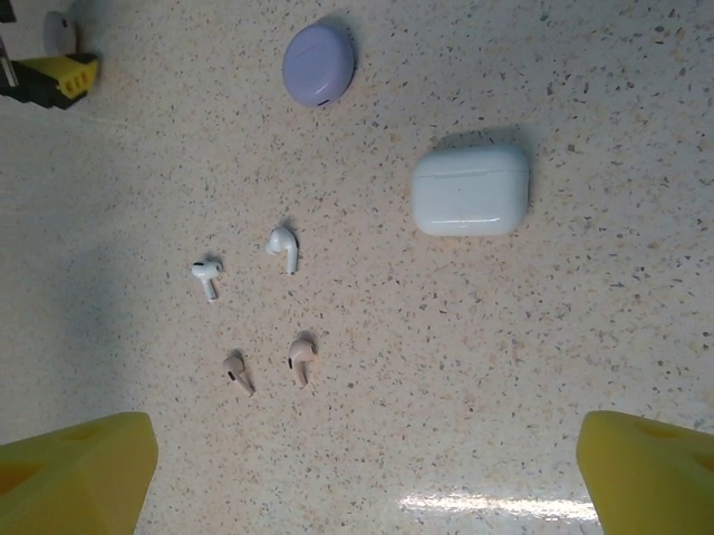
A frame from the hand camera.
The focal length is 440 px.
Input: Assuming the fingertips can cover 500 millimetres in a straight line, is the round purple case seen at column 319, row 64 too far for them to reach? (Y/N)
Output: N
Input: Answer down or up: on screen, which way is the closed white charging case seen at column 471, row 192 from the round purple case seen at column 319, row 64?
Output: Down
Input: Which way, left or right, should the closed white charging case seen at column 471, row 192 be dragged across the image to reach the round purple case seen at column 319, row 64?
Output: Left
